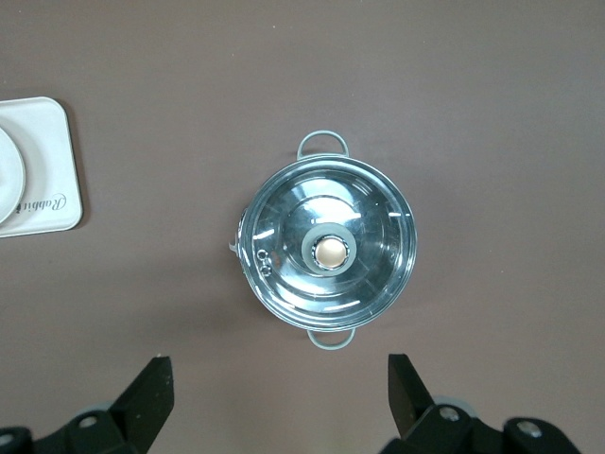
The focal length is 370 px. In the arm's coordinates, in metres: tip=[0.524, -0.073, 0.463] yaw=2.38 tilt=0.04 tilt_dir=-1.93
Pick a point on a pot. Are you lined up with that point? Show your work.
Pot: pixel (324, 246)
Where the gripper would land: (299, 244)
Error right in the image: about 0.034 m
Error up in the image: about 0.014 m
Image right, in the arm's axes = (cos(yaw), sin(yaw)) = (cos(2.38), sin(2.38)) = (-0.724, 0.690)
Image up, in the arm's axes = (-sin(yaw), cos(yaw)) = (-0.690, -0.724)
Move = error right * image right + error up * image up = 0.034 * (-0.724, 0.690) + 0.014 * (-0.690, -0.724) = (-0.034, 0.013) m
New position = tip + move = (0.524, -0.073) + (-0.034, 0.013) = (0.490, -0.060) m
Length of the move = sqrt((-0.034)^2 + 0.013^2) = 0.036 m
Lined up (within 0.02 m)? 0.036 >= 0.02, so no
